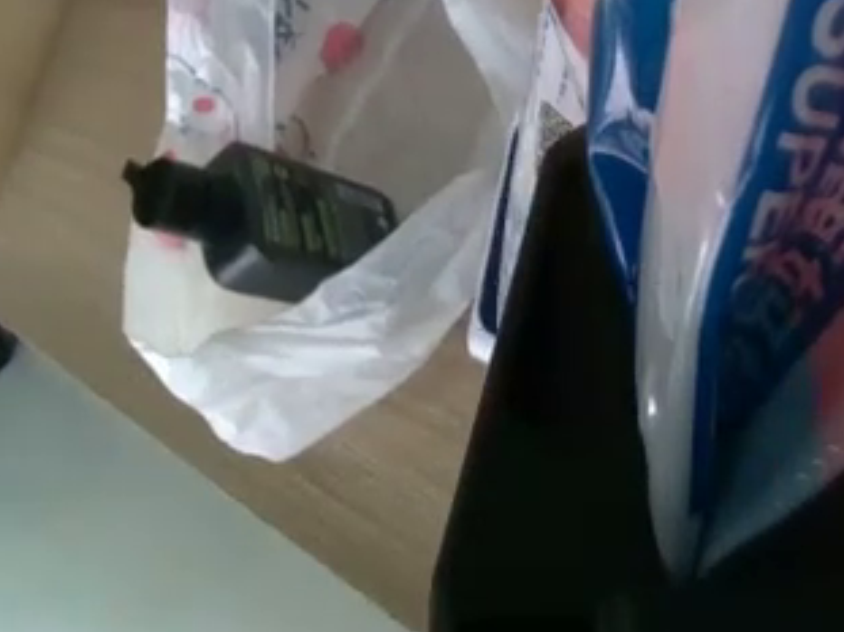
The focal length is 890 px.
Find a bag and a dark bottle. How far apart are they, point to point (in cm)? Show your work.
Bag: pixel (392, 47), depth ≈ 50.4 cm
Dark bottle: pixel (283, 221), depth ≈ 39.8 cm
Difference in the image plane ≈ 10.2 cm
Depth difference = 50.4 − 39.8 = 10.6 cm
Straight-line distance = √(difference in the image plane² + depth difference²) = √(10.2² + 10.6²) = 14.7 cm
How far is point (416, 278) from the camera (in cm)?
37.1
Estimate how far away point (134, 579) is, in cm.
167.6
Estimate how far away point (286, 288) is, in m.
0.408
